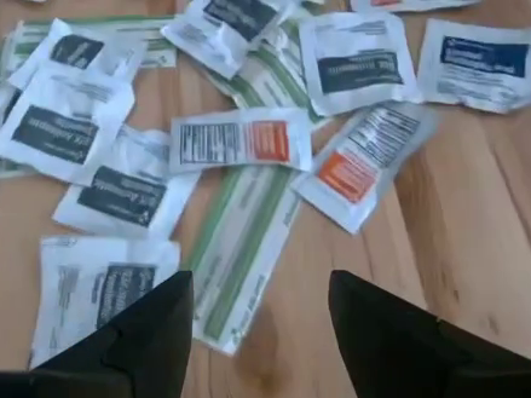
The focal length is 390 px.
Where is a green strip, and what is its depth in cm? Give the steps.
Position in the image: (248, 249)
Edge pixels: (198, 340), (273, 166)
Apparent size = √((273 − 198)² + (340 − 166)²) = 189 px
Real size ≈ 7.7 cm
Depth = focal length × real size / apparent size = 390 × 7.7 / 189 = 15.9 cm
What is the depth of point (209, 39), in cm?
19.5
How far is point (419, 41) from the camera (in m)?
0.187
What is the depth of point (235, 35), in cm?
19.4
